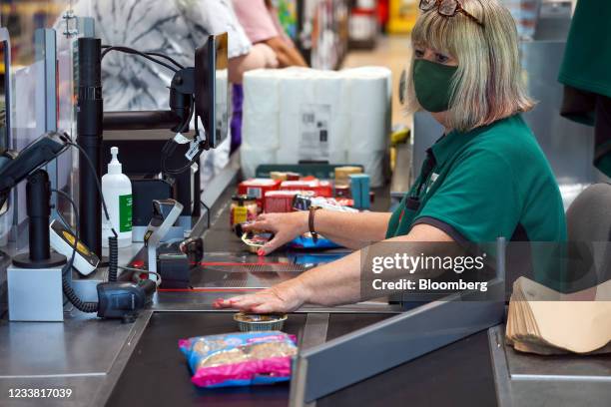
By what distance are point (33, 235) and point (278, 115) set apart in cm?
216

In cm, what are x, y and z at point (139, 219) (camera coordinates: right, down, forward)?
(-49, 5, 301)

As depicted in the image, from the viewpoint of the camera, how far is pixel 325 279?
238cm

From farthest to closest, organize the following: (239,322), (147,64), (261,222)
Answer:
1. (147,64)
2. (261,222)
3. (239,322)

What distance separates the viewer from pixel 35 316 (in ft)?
7.72

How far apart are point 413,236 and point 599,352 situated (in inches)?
20.3

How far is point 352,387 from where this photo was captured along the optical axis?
6.38 ft

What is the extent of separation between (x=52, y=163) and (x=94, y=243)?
0.29m

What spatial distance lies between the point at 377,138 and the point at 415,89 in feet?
5.63

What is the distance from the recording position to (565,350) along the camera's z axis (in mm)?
2064

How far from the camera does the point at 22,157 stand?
2193 mm

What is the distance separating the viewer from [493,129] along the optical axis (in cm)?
250

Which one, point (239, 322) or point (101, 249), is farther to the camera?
point (101, 249)

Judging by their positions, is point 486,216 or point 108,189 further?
point 108,189

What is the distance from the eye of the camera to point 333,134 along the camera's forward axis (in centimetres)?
436

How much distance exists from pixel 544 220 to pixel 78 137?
1.17m

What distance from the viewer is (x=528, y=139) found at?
2.50m

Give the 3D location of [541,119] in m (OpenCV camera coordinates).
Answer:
(1.05, -0.38, 4.55)

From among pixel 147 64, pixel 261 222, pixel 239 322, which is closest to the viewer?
pixel 239 322

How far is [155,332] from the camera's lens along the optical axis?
2295 millimetres

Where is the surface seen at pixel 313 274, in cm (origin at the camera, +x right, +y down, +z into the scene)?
(2, 17, 238)

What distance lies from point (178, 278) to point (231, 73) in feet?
7.42

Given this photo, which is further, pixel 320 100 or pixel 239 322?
pixel 320 100
